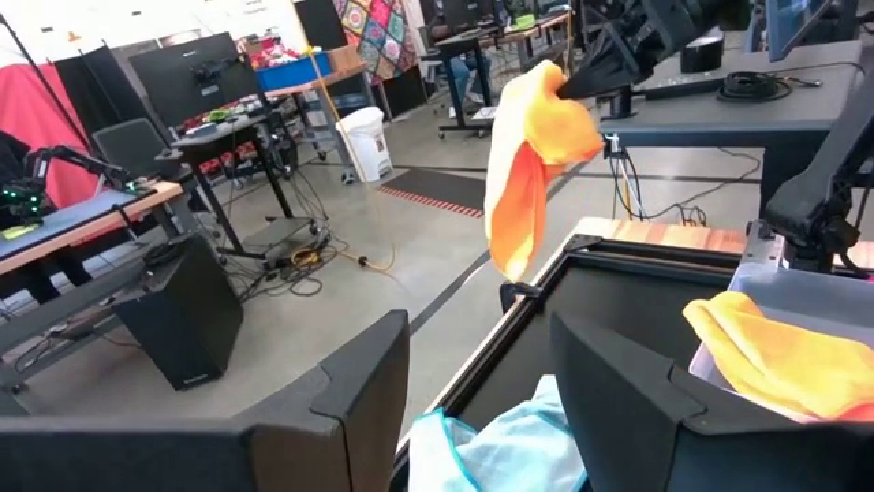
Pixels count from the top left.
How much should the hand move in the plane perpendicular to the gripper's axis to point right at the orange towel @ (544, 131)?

right: 8.7 centimetres, up: 1.8 centimetres

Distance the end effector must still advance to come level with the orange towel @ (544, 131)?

33.7 centimetres

